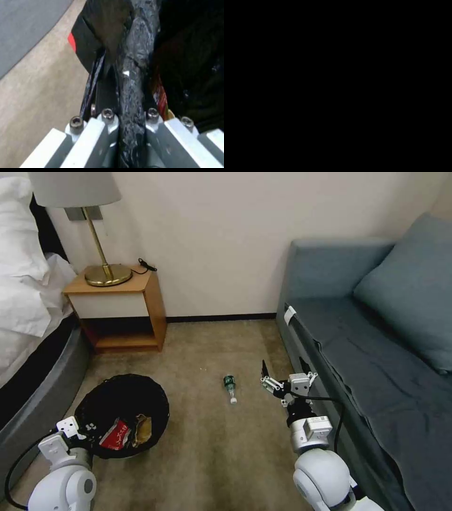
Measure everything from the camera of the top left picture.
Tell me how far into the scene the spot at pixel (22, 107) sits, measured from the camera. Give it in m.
From where the picture was taken, the spot at pixel (22, 107) is about 0.422m away.

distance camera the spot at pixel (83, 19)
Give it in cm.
From the viewpoint of this photo, the spot at pixel (83, 19) is 15.9cm away.

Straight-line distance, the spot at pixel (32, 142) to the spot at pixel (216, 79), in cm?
Going straight from the spot at pixel (32, 142) to the spot at pixel (216, 79) covers 40.2cm.

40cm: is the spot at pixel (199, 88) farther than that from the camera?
no

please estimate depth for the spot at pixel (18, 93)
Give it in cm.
The depth of the spot at pixel (18, 93) is 43.7cm.

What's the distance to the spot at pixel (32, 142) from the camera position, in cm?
Relative to the camera, the spot at pixel (32, 142) sits at a depth of 38.9cm.

